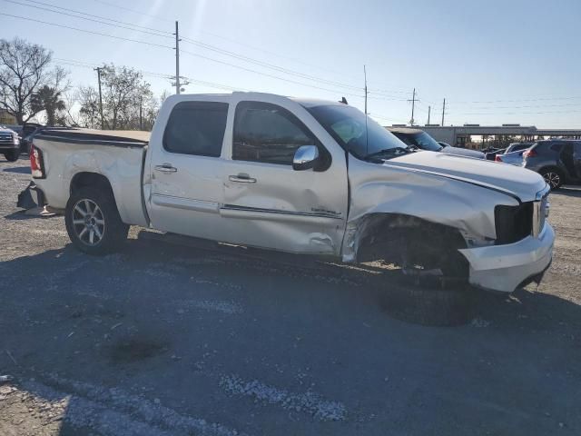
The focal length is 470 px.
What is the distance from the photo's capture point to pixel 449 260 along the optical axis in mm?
3965

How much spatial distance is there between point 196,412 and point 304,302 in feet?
6.26

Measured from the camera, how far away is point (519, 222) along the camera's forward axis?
12.4ft

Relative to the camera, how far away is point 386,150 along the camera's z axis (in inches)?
185

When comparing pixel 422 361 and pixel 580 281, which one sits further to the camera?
pixel 580 281

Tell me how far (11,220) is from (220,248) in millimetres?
4722

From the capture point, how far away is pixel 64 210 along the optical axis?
6207 mm

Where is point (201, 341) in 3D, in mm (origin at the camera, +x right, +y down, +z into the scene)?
(-691, 961, 3695)

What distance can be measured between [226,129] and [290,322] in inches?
82.7

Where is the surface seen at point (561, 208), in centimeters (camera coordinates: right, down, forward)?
(647, -23, 1130)

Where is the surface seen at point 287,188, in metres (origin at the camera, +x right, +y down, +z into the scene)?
(-0.03, -0.28, 4.48)

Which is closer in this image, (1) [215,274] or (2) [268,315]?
(2) [268,315]

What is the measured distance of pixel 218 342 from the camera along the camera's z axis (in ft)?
12.0

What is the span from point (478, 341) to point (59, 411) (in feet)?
10.00

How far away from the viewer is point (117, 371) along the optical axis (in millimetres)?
3232

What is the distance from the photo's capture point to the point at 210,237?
5.11 metres

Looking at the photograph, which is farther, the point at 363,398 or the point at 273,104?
the point at 273,104

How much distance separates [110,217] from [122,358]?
9.01ft

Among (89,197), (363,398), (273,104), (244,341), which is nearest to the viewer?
(363,398)

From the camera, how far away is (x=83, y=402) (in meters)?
2.87

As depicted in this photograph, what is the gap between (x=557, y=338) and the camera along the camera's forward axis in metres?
3.89

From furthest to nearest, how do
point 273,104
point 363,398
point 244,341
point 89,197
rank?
point 89,197, point 273,104, point 244,341, point 363,398

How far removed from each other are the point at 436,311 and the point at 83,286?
3467mm
